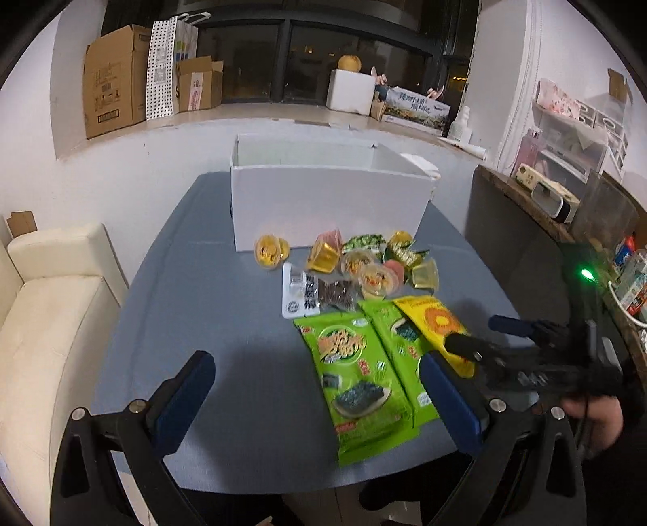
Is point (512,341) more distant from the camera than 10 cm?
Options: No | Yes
Yes
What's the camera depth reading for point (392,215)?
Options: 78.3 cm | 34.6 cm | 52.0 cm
34.6 cm
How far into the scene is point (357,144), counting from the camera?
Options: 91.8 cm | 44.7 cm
44.7 cm
